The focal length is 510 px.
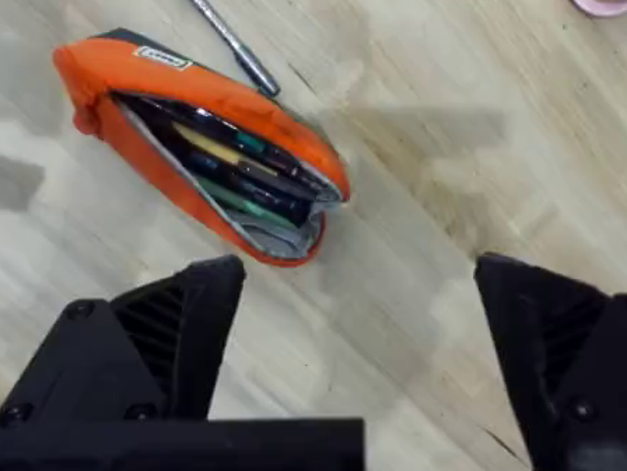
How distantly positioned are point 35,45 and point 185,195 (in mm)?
184

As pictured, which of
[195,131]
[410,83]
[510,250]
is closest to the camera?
[195,131]

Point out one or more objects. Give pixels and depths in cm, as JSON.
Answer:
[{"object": "bag", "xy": [205, 142], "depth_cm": 40.2}, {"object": "dark green pen", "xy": [245, 198], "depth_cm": 41.7}]

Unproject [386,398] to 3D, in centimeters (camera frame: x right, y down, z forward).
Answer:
(7.1, 15.8, 49.1)

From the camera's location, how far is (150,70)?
0.36m

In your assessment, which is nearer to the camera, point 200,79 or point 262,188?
point 200,79

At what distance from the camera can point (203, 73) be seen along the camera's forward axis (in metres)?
0.38

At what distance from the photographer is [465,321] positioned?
18.70 inches

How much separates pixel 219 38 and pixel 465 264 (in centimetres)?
28.8

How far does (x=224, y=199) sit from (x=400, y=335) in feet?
0.67

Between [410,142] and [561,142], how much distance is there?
0.449 feet

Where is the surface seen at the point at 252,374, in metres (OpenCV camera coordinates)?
(-0.056, 0.130, 0.484)

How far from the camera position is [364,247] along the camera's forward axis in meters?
0.46

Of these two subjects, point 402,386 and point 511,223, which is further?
point 402,386

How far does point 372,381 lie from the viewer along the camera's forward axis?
48.7cm

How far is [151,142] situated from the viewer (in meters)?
0.34

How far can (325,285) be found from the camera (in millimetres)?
466

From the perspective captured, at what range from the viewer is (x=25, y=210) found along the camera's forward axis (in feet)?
1.47
